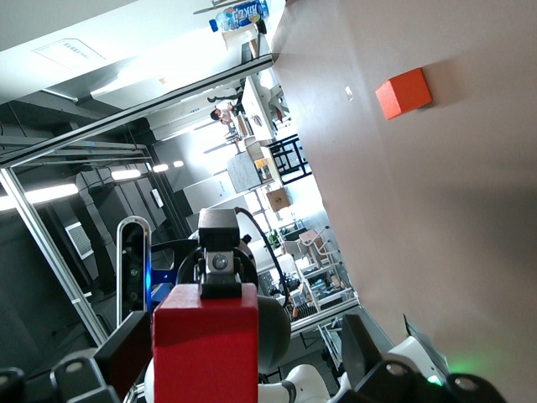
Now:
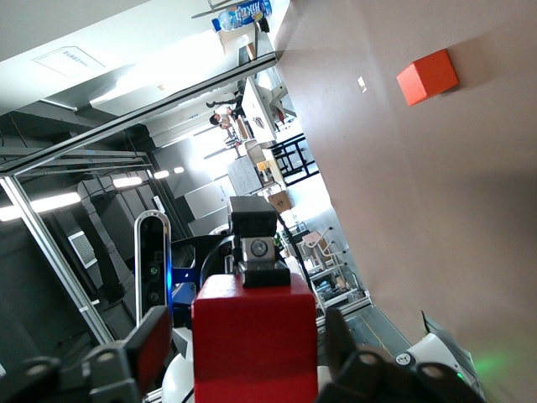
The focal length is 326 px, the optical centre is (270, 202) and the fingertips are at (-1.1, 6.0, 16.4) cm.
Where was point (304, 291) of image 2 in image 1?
[252, 304]
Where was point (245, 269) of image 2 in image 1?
[203, 282]
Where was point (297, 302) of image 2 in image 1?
[245, 314]
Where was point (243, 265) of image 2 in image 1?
[204, 277]
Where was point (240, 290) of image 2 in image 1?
[197, 301]
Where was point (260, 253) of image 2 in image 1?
[221, 266]
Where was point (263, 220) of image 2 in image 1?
[227, 235]
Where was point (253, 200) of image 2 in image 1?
[222, 215]
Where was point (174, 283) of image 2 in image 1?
[154, 284]
